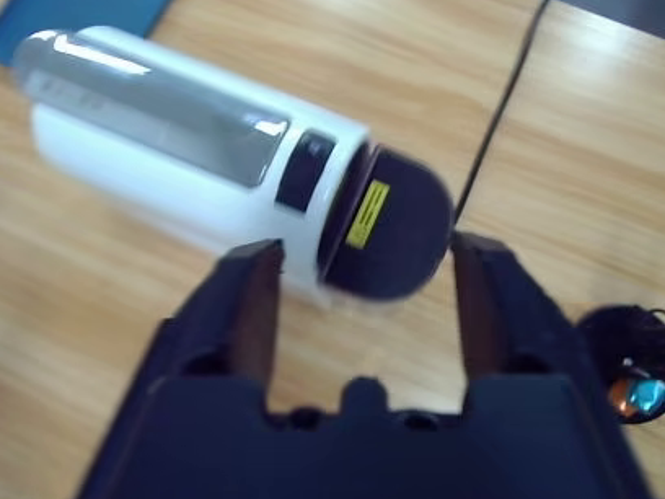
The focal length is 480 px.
**Roughly how far is the machine at (198, 170) from pixel (74, 229) in the actual scene?
1: 29.5 cm
2: 68.1 cm
3: 103.6 cm
4: 44.8 cm**
1: 29.5 cm

**Range to the machine at (198, 170)?
1: 43.7 cm
2: 102.4 cm
3: 28.6 cm
4: 66.9 cm**
3: 28.6 cm

**How much larger is the depth of pixel (372, 338) than that of pixel (199, 88)?
1: 28.8 cm
2: 17.1 cm**
2: 17.1 cm

**I need to know: is pixel (199, 214) over 40 cm from the camera?
1: Yes
2: No**
2: No

